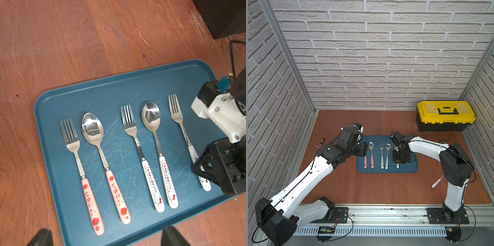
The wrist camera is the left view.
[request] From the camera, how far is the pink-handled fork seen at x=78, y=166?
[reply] 29.2 cm
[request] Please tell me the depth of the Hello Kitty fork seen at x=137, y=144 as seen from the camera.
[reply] 32.8 cm
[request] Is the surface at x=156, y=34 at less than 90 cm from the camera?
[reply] Yes
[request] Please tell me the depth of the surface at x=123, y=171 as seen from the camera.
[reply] 31.2 cm
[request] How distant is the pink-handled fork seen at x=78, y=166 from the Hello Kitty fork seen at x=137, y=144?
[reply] 11.0 cm
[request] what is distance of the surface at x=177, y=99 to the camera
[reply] 38.4 cm
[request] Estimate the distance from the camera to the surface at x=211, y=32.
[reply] 47.1 cm
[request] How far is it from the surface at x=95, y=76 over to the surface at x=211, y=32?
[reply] 31.9 cm
